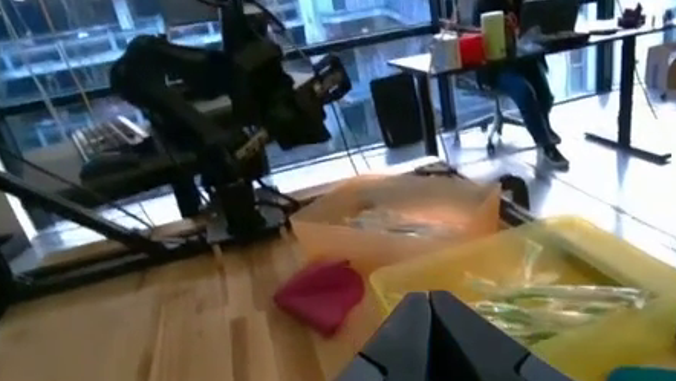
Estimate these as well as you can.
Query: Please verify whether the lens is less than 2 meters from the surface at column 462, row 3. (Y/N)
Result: N
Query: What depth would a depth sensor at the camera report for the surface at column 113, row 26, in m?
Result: ~3.45 meters
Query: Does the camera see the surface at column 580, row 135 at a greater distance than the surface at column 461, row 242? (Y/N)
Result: Y
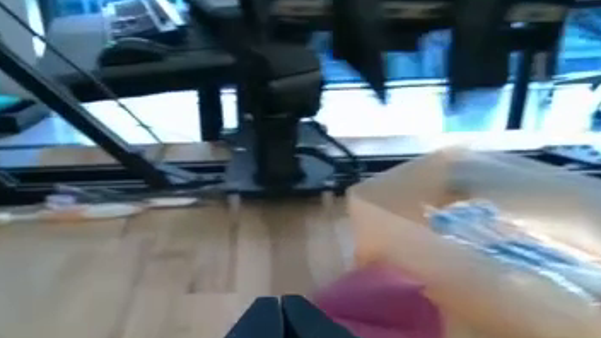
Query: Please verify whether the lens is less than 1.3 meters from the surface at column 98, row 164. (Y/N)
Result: Y
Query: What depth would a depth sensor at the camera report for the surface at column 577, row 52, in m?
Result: ~3.79 meters
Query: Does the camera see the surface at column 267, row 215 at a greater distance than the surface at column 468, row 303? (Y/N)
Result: Y
